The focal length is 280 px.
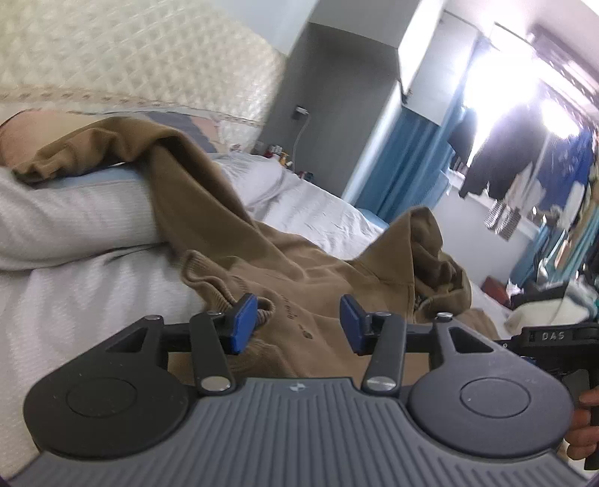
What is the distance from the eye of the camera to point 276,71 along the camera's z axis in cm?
117.4

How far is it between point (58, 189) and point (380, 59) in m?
1.605

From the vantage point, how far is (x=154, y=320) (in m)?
0.091

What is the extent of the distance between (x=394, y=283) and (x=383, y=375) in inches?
21.65

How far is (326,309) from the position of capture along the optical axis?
41.3 cm

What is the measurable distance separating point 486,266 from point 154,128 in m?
2.731

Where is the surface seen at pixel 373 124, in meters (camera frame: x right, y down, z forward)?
(0.446, -0.704, 1.579)

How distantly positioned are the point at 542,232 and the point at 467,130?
3.772ft

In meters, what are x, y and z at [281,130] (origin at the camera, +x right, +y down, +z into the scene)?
(-0.106, -0.661, 1.626)

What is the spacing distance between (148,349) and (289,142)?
177.4 centimetres

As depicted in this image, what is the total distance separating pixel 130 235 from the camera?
12.49 inches

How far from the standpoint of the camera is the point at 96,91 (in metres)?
0.496

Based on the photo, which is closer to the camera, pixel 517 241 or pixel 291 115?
pixel 291 115

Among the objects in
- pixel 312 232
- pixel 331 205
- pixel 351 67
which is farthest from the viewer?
pixel 351 67

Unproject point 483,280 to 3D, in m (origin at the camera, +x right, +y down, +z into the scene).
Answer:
(1.747, 0.381, 2.258)

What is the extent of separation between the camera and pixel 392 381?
6.2cm

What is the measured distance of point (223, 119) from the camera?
1028 millimetres

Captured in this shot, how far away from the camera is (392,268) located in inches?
23.73

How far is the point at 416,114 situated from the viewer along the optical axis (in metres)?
2.130

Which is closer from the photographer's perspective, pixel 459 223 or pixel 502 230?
pixel 502 230

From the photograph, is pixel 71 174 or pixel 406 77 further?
pixel 406 77

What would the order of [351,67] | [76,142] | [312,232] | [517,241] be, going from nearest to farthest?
[76,142], [312,232], [351,67], [517,241]

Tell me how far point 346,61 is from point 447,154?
45.63 inches
